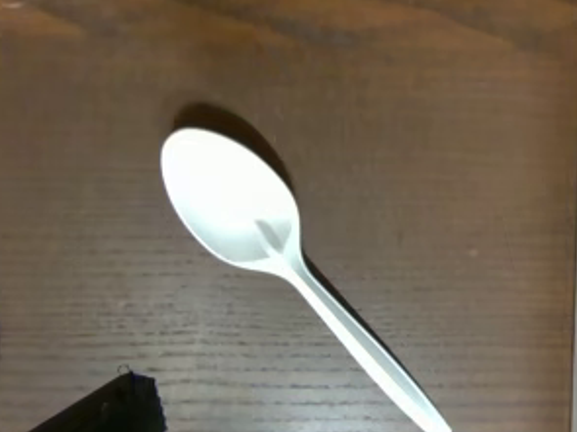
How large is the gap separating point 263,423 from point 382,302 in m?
0.070

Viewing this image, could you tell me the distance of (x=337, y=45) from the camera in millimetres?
241

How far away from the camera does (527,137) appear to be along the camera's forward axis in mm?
250

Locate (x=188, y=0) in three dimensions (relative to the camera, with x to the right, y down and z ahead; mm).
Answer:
(-36, -79, 237)

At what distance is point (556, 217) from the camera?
0.842ft

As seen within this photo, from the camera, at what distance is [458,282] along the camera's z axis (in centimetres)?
26.1

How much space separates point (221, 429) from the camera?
269mm

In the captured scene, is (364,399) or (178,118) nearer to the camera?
(178,118)

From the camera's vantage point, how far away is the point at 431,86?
0.245m

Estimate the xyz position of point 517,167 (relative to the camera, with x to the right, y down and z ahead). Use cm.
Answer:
(9.5, -2.0, 25.2)

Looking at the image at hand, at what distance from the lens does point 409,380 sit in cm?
26.6

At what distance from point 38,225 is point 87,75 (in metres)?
0.059

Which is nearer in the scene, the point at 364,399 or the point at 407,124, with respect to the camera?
the point at 407,124

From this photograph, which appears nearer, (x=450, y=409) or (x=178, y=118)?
(x=178, y=118)

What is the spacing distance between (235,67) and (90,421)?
17.7 centimetres

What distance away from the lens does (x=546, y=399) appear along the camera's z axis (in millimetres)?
272

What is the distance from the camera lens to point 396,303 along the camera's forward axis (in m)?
0.261

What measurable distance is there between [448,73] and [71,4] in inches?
5.58

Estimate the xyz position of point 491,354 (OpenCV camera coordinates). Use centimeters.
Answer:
(8.8, 6.0, 26.7)

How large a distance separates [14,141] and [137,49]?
0.182 ft

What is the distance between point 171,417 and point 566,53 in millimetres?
218
